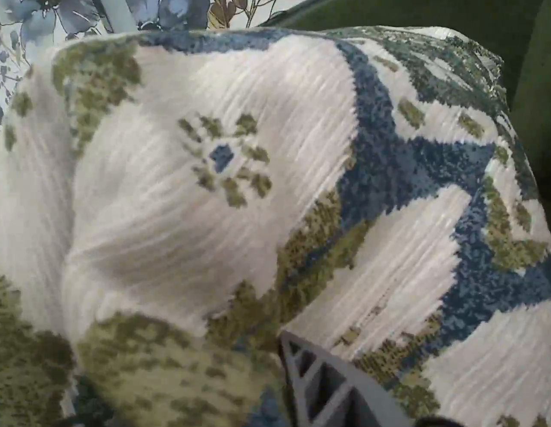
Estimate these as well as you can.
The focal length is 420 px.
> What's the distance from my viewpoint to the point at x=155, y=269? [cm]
Looks like 8.8 cm.
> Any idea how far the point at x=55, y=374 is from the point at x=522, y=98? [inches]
I get 21.7 in.
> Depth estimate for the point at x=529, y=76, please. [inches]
18.7 in or so.
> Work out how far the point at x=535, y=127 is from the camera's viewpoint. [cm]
Around 43.1 cm.
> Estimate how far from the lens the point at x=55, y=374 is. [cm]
Maybe 10.0 cm.
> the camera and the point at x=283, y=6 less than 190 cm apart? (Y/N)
Y
